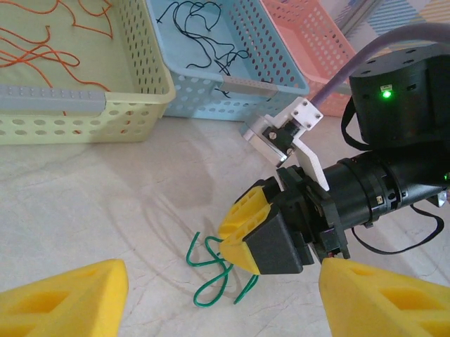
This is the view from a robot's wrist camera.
To move the yellow basket at pixel [79, 112] toward the frame edge it is already nearest, should the wrist yaw right or left?
right

Gust hitting the yellow basket at pixel [79, 112] on its outward-facing side: would it move right or left in the photo?
right

